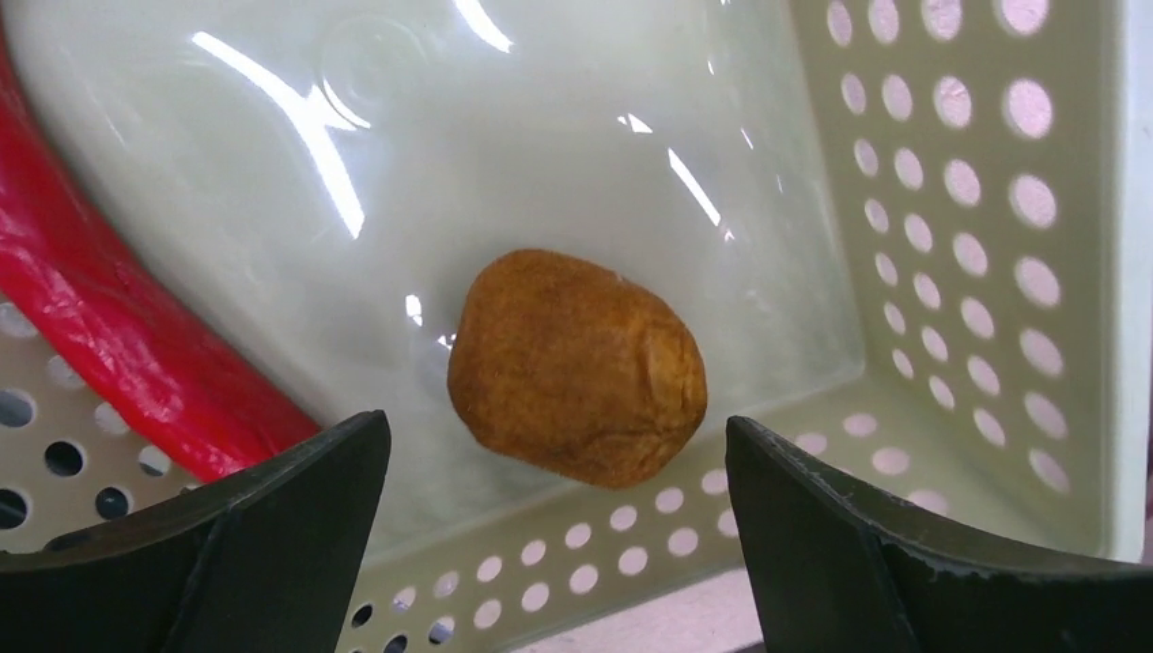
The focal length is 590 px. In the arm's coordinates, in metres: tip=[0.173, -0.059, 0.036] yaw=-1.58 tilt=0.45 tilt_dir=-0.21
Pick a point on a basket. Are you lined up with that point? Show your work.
Basket: pixel (850, 169)
Going straight down, the gripper lands at: (555, 426)
Error right in the image ≈ 0.074 m
Error up in the image ≈ 0.061 m
Image right, in the arm's axes = (cos(yaw), sin(yaw)) = (cos(-1.58), sin(-1.58)) = (-0.009, -1.000)
Image up, in the arm's axes = (-sin(yaw), cos(yaw)) = (1.000, -0.009)
Move = error right * image right + error up * image up = 0.074 * (-0.009, -1.000) + 0.061 * (1.000, -0.009) = (0.060, -0.075) m
New position = tip + move = (0.173, -0.059) + (0.060, -0.075) = (0.233, -0.134) m
Length of the move = sqrt(0.060^2 + (-0.075)^2) = 0.096 m
Lined up (within 0.02 m)? 0.096 >= 0.02, so no
